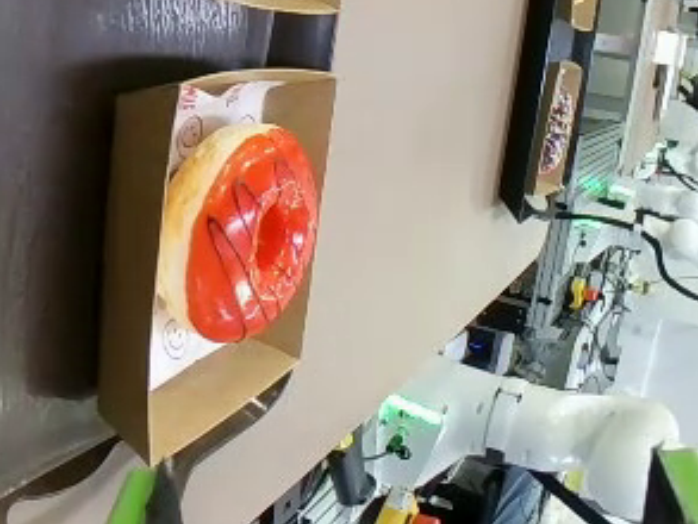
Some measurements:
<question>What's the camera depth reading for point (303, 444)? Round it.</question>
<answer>54 centimetres.</answer>
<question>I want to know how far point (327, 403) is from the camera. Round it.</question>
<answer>57 centimetres.</answer>
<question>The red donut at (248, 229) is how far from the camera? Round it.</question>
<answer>34 centimetres.</answer>
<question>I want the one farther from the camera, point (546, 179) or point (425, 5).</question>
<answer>Point (546, 179).</answer>
